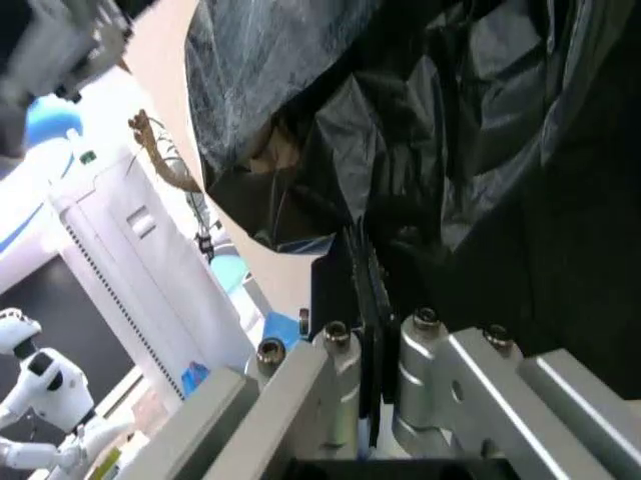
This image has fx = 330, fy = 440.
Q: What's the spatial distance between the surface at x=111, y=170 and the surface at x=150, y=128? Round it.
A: 0.17 meters
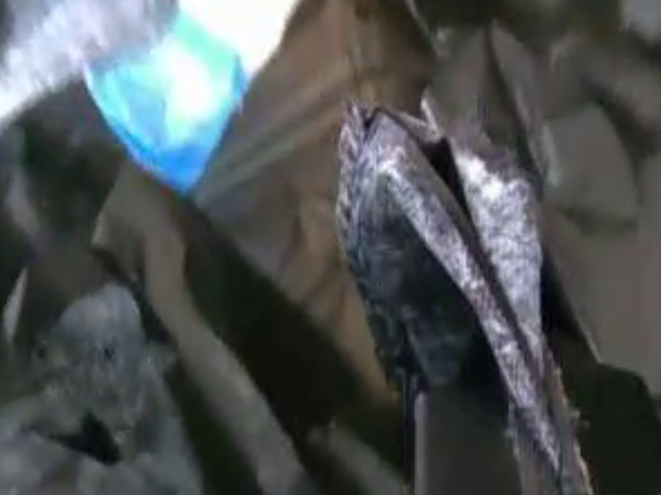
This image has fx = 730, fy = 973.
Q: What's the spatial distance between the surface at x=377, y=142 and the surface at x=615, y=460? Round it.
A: 0.05 meters
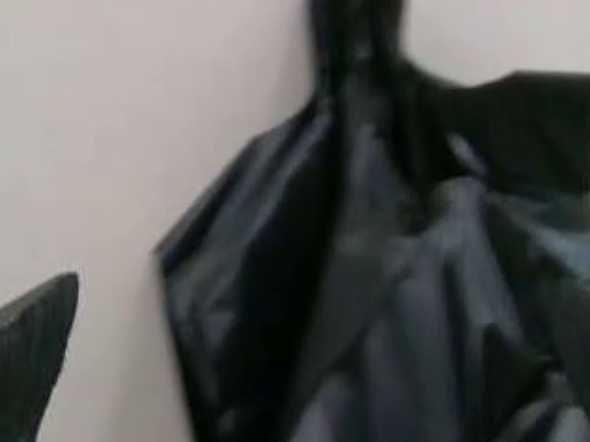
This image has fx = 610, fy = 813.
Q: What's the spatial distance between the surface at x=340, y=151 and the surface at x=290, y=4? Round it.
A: 0.09 meters
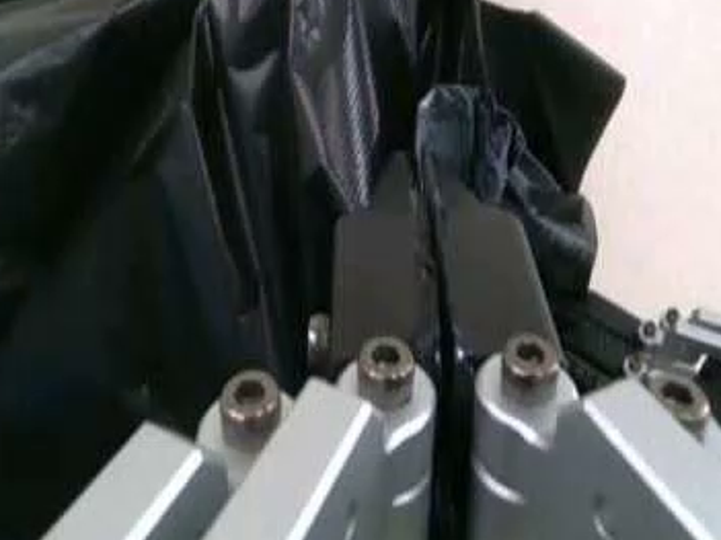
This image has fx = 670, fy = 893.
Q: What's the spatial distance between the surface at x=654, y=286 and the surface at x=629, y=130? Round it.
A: 0.11 meters
